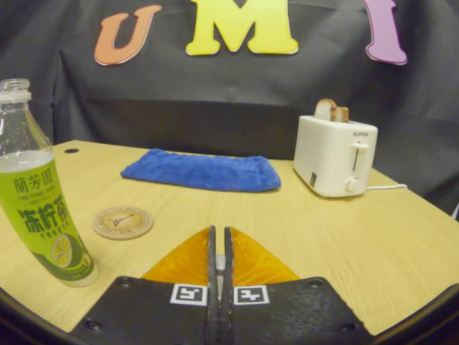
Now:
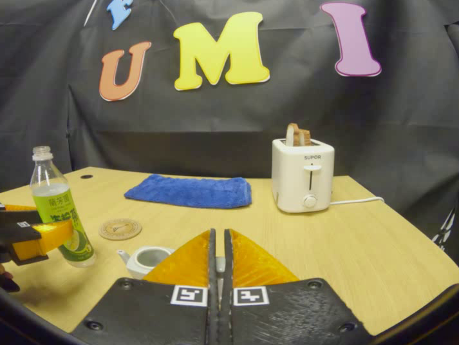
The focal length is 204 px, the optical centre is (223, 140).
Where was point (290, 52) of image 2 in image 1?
[320, 29]
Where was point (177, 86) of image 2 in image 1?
[190, 51]
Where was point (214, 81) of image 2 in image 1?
[234, 48]
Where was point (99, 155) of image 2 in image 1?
[87, 126]
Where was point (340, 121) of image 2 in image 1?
[365, 104]
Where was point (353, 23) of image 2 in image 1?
[385, 12]
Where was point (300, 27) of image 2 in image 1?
[331, 7]
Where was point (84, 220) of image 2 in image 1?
[72, 206]
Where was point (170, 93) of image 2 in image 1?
[180, 59]
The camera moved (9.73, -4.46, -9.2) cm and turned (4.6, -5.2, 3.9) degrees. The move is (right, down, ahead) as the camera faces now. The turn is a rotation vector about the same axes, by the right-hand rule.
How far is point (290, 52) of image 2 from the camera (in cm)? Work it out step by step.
Match in image 1: (320, 29)
Lens distortion: too large to triangulate
Depth ≈ 56.6 cm
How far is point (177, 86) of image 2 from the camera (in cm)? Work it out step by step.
Match in image 1: (190, 51)
Lens distortion: too large to triangulate
Depth ≈ 72.5 cm
